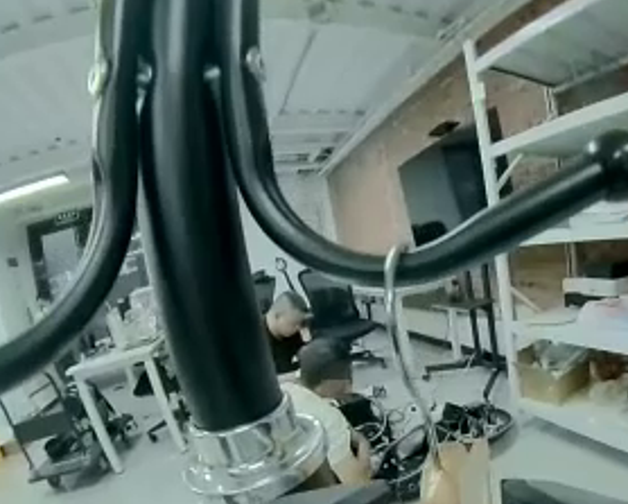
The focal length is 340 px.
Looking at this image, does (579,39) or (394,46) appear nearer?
(579,39)

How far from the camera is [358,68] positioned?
11.190 feet

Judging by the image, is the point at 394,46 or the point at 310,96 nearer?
the point at 394,46

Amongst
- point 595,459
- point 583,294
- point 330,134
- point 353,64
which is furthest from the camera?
point 330,134

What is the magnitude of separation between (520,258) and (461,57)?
5.521 ft

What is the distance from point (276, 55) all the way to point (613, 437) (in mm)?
3656

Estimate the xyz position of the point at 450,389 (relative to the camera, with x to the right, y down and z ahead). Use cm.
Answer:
(89.9, 94.6, 207.3)

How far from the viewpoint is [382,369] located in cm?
288.9

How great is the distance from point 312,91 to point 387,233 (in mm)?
1808

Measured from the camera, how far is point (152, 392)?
8.313 ft

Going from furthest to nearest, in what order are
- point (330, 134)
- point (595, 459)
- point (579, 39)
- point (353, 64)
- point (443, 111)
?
point (330, 134)
point (353, 64)
point (443, 111)
point (579, 39)
point (595, 459)

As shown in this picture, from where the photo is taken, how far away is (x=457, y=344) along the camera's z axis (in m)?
2.616

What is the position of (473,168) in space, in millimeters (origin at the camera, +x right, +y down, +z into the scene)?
(887, -522, 1848)

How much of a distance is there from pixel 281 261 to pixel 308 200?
1.657 m

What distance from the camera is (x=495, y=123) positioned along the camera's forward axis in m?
1.525

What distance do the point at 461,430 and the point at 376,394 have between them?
0.945 m

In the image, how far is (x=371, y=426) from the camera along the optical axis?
187.4cm

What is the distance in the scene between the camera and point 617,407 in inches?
38.05

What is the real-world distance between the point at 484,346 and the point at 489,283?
2.042 ft

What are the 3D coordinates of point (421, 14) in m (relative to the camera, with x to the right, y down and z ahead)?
(0.708, -1.964, 2.505)

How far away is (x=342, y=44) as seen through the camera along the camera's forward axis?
2.950m

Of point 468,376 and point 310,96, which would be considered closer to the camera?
point 468,376

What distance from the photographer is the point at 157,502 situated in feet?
5.529
